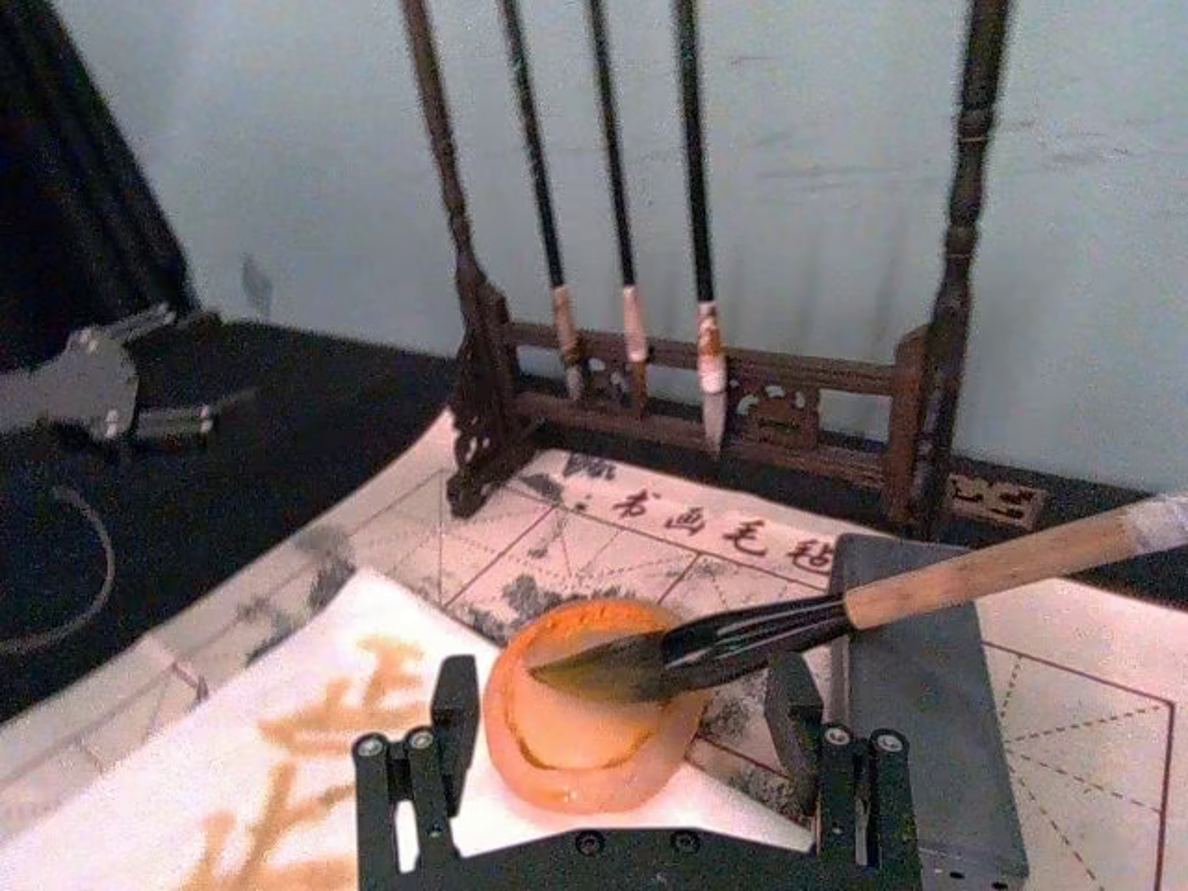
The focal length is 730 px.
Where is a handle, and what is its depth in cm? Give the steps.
Pixel: (1148, 528)
Endpoints: (1013, 540), (1025, 583)
Size in the image = √((1025 - 1013)² + (583 - 540)²) = 45 px
True size ≈ 1.2 cm
Depth = focal length × true size / size in the image = 730 × 1.2 / 45 = 19.5 cm
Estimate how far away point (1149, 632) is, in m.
0.301
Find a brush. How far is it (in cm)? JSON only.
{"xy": [711, 650], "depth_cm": 26.1}
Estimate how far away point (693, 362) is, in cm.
35.5
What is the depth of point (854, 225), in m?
0.404
